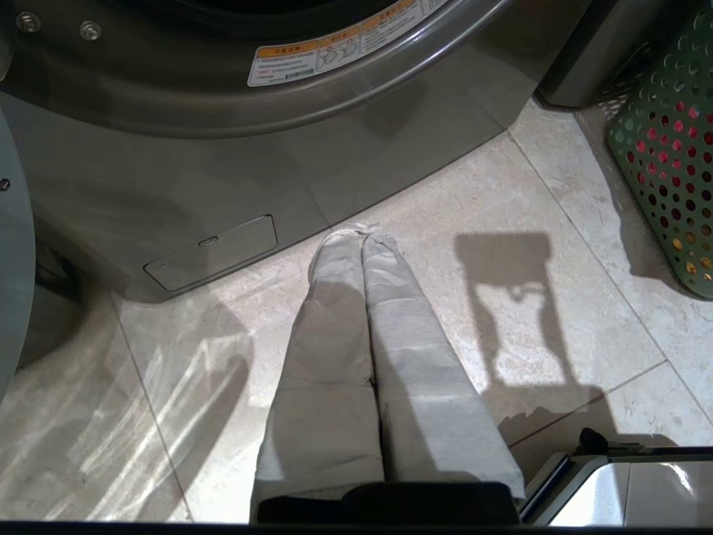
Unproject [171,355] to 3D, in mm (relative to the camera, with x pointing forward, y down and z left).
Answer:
(675, 127, 267)

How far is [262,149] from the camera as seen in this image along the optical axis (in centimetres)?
46.7

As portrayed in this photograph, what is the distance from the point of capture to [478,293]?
2.431 feet

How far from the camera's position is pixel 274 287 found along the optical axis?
28.32 inches

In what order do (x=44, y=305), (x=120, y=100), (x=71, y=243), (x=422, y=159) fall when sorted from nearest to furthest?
(x=120, y=100), (x=71, y=243), (x=44, y=305), (x=422, y=159)

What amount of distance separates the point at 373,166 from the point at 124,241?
0.316 meters

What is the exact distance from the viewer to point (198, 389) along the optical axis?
66.3 centimetres

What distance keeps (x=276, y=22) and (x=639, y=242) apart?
657 mm

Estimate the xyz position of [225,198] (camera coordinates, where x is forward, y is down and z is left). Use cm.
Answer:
(51.2, -7.4, 14.3)

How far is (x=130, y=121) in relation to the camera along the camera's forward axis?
1.172 ft

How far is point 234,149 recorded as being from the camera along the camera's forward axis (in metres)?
0.445

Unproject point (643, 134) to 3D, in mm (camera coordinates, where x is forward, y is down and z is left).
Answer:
(738, -192, -410)

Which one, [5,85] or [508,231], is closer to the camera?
[5,85]

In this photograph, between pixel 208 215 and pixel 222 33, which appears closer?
pixel 222 33

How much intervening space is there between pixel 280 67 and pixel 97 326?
1.563ft

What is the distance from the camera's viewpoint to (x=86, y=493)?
608 mm

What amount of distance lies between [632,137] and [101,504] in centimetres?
91.7

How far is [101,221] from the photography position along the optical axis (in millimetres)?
439

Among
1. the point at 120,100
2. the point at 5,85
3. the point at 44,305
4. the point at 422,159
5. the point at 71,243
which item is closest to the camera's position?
the point at 5,85

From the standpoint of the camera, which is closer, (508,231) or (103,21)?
(103,21)

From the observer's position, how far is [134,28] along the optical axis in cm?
32.7

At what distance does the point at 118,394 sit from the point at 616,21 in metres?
0.841

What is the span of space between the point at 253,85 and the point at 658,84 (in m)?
0.564
